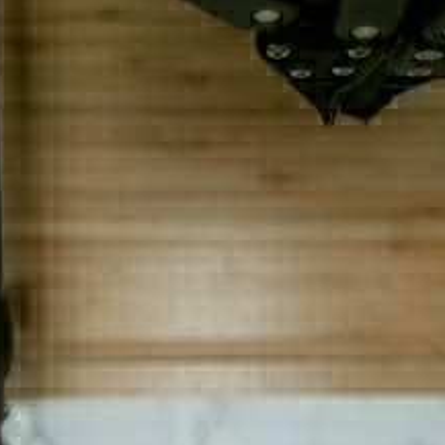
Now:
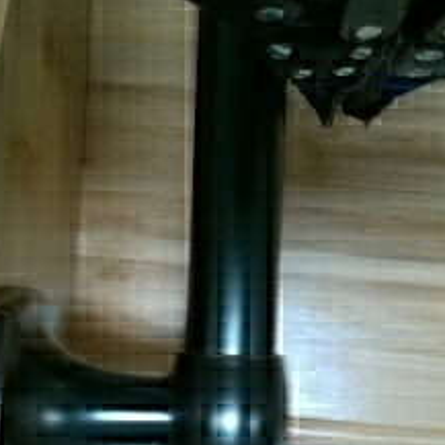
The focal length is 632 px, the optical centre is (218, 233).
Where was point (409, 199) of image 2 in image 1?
[143, 177]
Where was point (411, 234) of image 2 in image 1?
[146, 202]
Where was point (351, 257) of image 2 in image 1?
[104, 223]
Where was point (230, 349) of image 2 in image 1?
out of view
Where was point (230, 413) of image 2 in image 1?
out of view
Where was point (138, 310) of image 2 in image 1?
out of view
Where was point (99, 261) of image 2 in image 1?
out of view
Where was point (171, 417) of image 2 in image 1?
out of view
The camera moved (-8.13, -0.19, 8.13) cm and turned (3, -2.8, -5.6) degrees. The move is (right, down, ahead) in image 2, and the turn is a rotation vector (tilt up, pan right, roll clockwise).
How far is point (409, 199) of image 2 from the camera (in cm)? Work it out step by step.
Same point in image 1: (143, 177)
Lens distortion: small
With the camera's turn undone = (143, 177) rotated by (-3, 2.8, 5.6) degrees = (178, 205)
Parallax in x = 178 − 409 = -231 px
Pixels from centre = 178 − 218 = -40 px
Depth = (focal length × move right − pixels from centre × move ahead) ÷ parallax = (632 × (-8.13) − (-40) × 8.13) ÷ (-231) = (-5138.16 − (-325.2)) ÷ (-231) = -4812.96 ÷ (-231) = 20.8 cm
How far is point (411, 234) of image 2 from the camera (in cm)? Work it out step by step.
Same point in image 1: (146, 202)
Lens distortion: small
With the camera's turn undone = (146, 202) rotated by (-3, 2.8, 5.6) degrees = (179, 230)
Parallax in x = 179 − 411 = -232 px
Pixels from centre = 179 − 218 = -39 px
Depth = (focal length × move right − pixels from centre × move ahead) ÷ parallax = (632 × (-8.13) − (-39) × 8.13) ÷ (-232) = (-5138.16 − (-317.07)) ÷ (-232) = -4821.09 ÷ (-232) = 20.8 cm
